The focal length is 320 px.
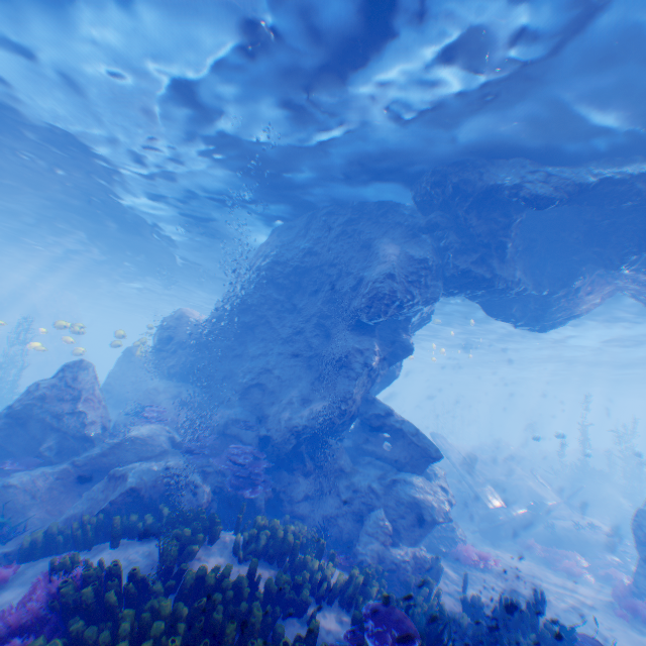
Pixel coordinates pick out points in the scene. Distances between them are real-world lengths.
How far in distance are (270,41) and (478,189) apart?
22.2 ft

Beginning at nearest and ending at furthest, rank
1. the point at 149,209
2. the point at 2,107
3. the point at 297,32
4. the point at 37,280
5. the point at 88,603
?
the point at 88,603, the point at 297,32, the point at 2,107, the point at 149,209, the point at 37,280

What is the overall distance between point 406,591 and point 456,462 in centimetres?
1491

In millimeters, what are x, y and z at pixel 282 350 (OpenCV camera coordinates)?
(-1705, 1157, 13469)

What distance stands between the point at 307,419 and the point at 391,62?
10.1m

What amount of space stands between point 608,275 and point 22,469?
20.0m

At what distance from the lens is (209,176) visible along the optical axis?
12.4 m

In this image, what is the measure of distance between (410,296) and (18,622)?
1105 centimetres

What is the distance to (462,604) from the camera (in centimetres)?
903

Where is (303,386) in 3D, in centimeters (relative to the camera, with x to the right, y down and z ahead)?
(-76, 245, 1254)

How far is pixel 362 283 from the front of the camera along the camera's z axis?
466 inches

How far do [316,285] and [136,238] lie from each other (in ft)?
43.2

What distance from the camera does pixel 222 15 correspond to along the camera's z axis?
6.88m

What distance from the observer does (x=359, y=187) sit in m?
11.7

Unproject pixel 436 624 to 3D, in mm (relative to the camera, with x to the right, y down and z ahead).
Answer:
(2271, 6027, 6461)

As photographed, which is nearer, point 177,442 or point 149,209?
point 177,442

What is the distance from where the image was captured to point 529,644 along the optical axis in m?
7.84

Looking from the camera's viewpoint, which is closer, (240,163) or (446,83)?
(446,83)

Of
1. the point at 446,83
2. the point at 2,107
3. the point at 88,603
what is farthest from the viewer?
the point at 2,107

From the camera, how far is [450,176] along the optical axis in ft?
32.9

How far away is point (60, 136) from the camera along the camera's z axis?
11539 millimetres

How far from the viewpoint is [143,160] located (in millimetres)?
12156

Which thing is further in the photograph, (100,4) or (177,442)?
(177,442)
